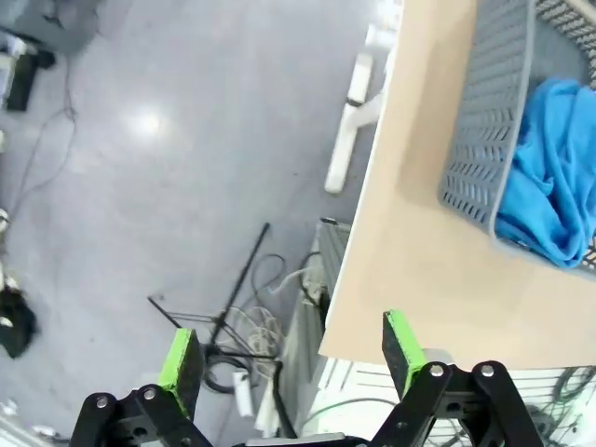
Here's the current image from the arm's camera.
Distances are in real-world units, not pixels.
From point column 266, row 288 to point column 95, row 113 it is 100.2cm.
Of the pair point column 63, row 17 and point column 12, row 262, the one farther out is point column 12, row 262.
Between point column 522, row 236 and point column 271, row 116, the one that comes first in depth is point column 522, row 236.
